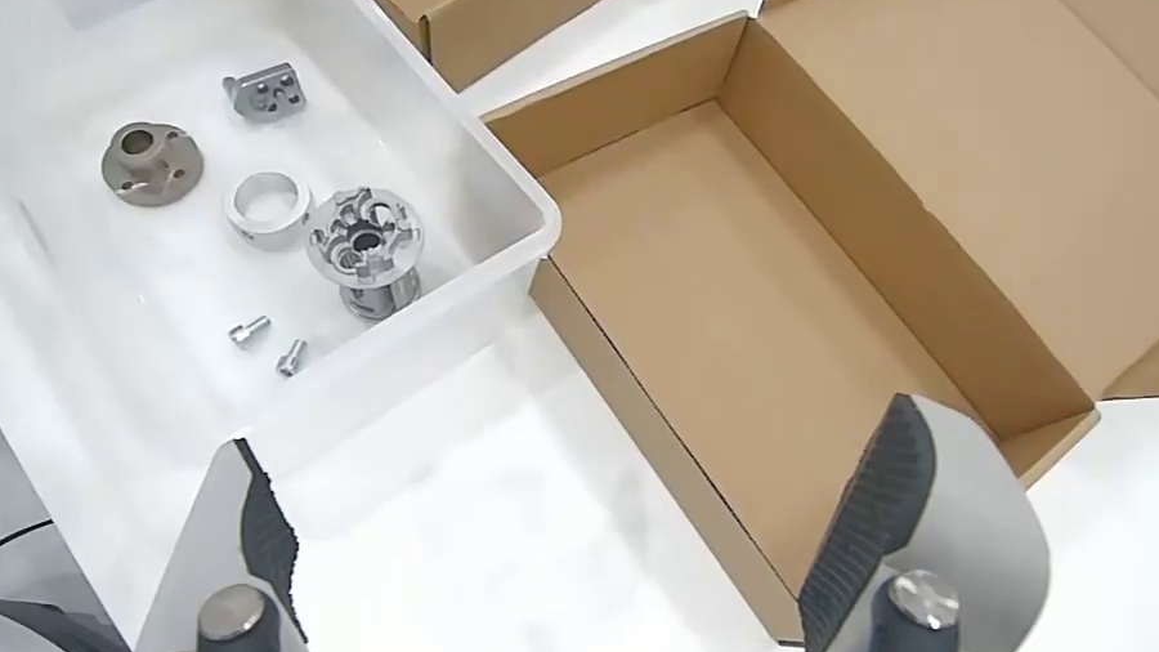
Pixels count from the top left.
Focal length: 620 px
<question>Can you tell me if the flanged hub at (152, 169) is narrow enough for a gripper that opens to 10 centimeters? Format: JSON</question>
<answer>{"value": true}</answer>
<question>Looking through the camera, how would the flanged hub at (152, 169) have to move, left/right, up/down and forward/back, to end up at the slotted cylinder at (367, 248)? Measure in cm. Use signs: + is right and up and forward. Format: JSON</question>
<answer>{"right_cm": 14.1, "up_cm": -5.6, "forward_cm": -3.6}</answer>
<question>To get the slotted cylinder at (367, 248) to the small bracket at (267, 90), which way does it have to go in the frame: down or up? Format: JSON</question>
<answer>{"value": "up"}</answer>
<question>Without touching the camera, which way should the small bracket at (267, 90) be moved sideways so that it's centred horizontally in the frame? Format: JSON</question>
<answer>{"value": "right"}</answer>
